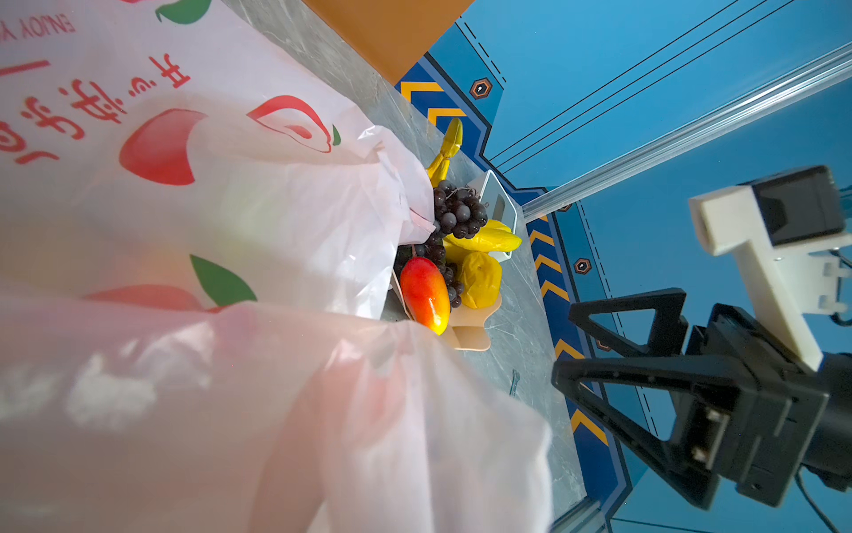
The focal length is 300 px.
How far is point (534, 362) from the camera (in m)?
0.661
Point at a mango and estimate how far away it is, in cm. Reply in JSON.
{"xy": [421, 280], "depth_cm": 31.4}
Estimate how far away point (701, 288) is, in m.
0.656
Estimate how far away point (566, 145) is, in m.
0.770
